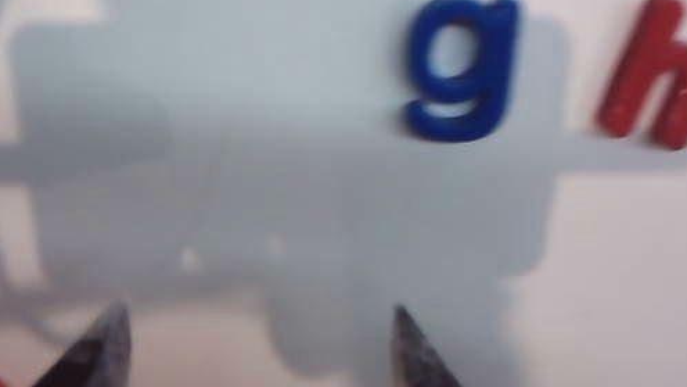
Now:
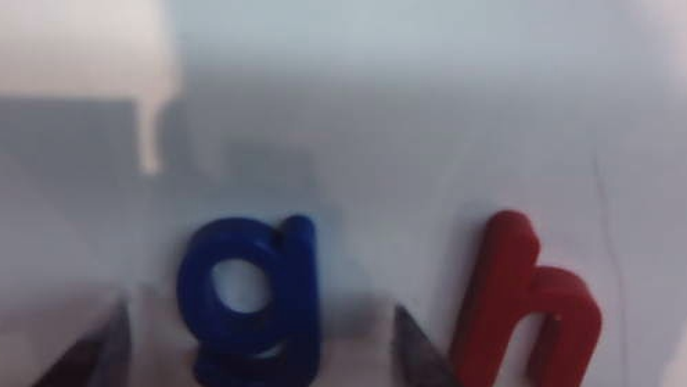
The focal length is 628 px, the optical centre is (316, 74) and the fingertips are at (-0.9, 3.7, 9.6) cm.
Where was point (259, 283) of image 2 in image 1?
[466, 50]
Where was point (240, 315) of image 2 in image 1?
[446, 77]
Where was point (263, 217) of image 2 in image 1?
out of view
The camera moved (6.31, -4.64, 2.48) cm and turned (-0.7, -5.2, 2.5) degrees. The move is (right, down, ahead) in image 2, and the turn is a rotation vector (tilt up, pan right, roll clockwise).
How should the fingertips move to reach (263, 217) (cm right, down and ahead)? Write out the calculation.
Same point in image 1: out of view, so can't triangulate
Depth by eye ≈ 10.1 cm
Right of the camera = (x − centre x) × depth ÷ focal length = (263 − 316) × 10.1 ÷ 628 = -0.9 cm
Down from the camera = (y − centre y) × depth ÷ focal length = (217 − 74) × 10.1 ÷ 628 = 2.3 cm
From the fingertips = (right, down, depth) − fingertips = (-0.9, 2.3, 10.1) − (-0.9, 3.7, 9.6) = (0.0, -1.4, 0.5) cm
Between the fingers? maybe
